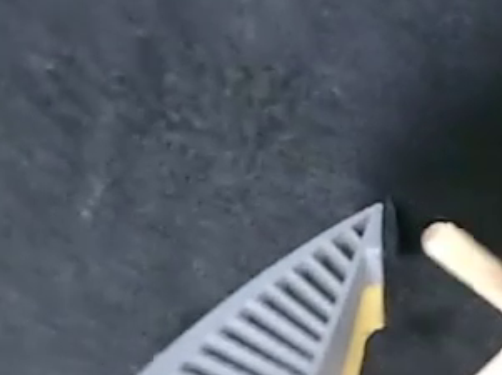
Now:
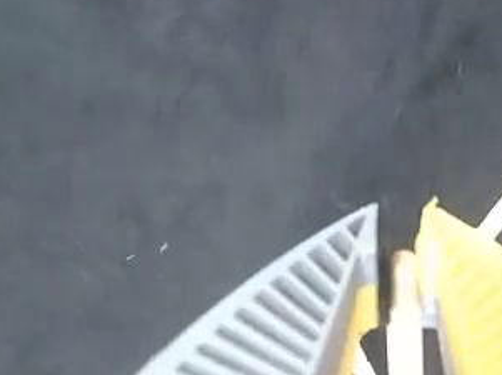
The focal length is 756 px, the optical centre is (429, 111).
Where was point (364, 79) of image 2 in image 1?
[77, 370]
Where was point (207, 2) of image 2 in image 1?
out of view
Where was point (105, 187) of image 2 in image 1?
out of view
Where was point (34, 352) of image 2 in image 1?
out of view
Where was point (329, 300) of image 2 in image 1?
on the gripper
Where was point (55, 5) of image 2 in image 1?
out of view
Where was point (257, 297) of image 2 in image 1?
on the gripper
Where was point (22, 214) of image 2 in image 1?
out of view
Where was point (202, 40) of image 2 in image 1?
out of view
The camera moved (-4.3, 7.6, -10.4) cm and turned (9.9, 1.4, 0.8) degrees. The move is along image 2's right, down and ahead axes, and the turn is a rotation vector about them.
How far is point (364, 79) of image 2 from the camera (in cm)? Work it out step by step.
Match in image 1: (77, 370)
Lens distortion: small
Corrected for the turn = (77, 370) rotated by (-9.9, -1.4, -0.8) degrees = (29, 537)
Shift in y = 537 - 79 = 458 px
Pixels from centre = 537 - 111 = 426 px
Depth = (focal length × move down - pixels from centre × move ahead) / shift = (756 × 7.6 - 426 × (-10.4)) / 458 = (5745.6 - (-4430.4)) / 458 = 10176 / 458 = 22.2 cm
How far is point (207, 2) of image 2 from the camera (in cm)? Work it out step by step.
Match in image 1: out of view, so can't triangulate
Depth ≈ 21.6 cm
